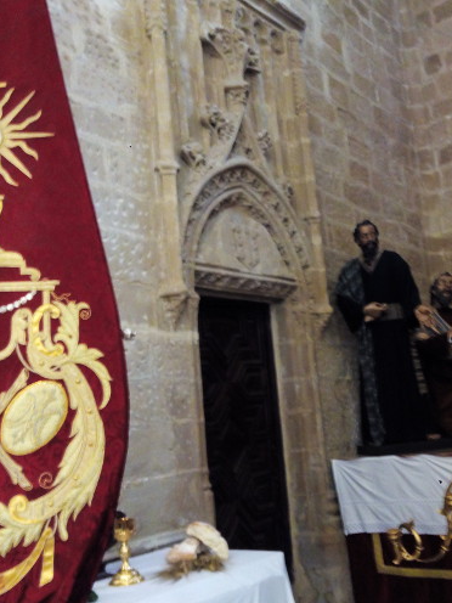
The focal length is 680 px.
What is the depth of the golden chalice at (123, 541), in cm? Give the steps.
Edge pixels: (131, 518), (126, 586)
True size ≈ 23.1 cm
Size in the image = sqrt((131 - 126)^2 + (586 - 518)^2) = 68 px
Depth = focal length * true size / size in the image = 680 * 23.1 / 68 = 231.0 cm
